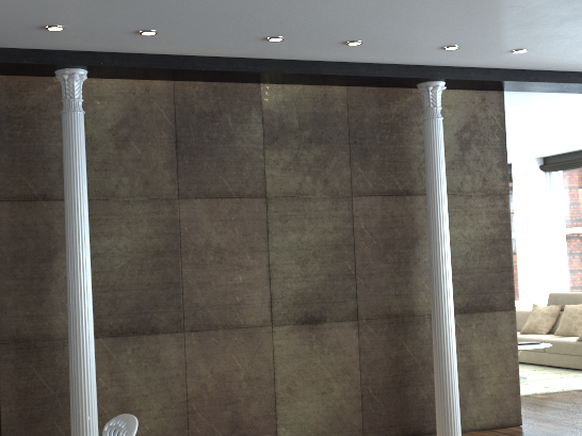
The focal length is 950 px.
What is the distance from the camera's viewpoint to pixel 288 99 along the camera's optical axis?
754 centimetres

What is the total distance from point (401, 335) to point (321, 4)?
10.5 ft

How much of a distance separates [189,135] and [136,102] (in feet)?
1.54

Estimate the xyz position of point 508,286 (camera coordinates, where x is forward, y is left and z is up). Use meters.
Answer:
(8.29, -1.87, -0.59)

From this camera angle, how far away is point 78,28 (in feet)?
19.2

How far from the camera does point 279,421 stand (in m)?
7.32

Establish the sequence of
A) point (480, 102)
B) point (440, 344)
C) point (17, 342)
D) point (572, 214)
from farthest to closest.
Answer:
1. point (572, 214)
2. point (480, 102)
3. point (440, 344)
4. point (17, 342)

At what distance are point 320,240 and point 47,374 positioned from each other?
2.38m

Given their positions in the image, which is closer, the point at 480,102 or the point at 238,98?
the point at 238,98

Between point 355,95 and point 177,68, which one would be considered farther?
point 355,95

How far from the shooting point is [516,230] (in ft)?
50.1

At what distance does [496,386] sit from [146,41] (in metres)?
4.21

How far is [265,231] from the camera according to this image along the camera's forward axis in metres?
7.38

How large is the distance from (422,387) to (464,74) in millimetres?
2575

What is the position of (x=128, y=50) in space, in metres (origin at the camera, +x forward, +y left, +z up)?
(6.51, 1.13, 1.16)

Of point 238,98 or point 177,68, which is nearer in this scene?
point 177,68

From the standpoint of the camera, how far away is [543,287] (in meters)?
14.9

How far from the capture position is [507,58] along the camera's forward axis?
7.48 m

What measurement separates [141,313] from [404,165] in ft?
8.37

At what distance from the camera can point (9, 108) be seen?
6.62 m

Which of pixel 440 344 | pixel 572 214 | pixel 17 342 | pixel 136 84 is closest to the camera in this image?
pixel 17 342

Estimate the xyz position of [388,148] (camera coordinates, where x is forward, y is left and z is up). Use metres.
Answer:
(7.88, -0.80, 0.57)

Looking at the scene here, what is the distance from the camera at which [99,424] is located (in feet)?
22.1
